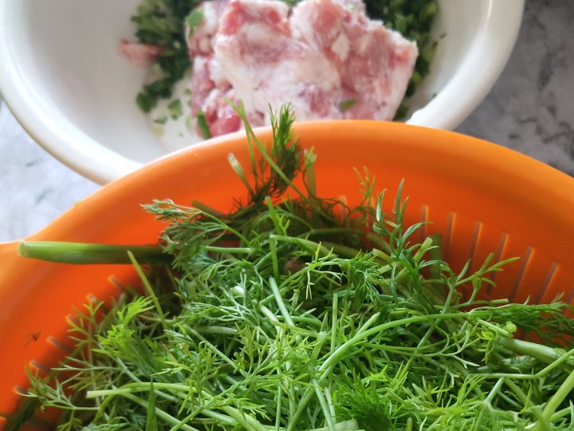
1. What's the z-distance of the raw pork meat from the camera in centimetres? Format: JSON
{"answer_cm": 49.8}
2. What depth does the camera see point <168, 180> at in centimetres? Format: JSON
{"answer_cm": 38.8}
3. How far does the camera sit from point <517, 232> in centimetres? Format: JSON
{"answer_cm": 38.7}
